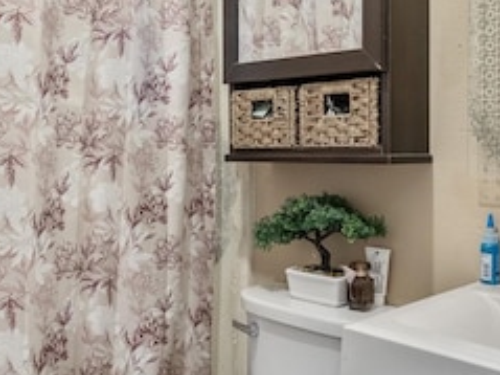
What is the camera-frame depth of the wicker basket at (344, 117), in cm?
128.1
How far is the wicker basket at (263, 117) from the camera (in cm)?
144.7
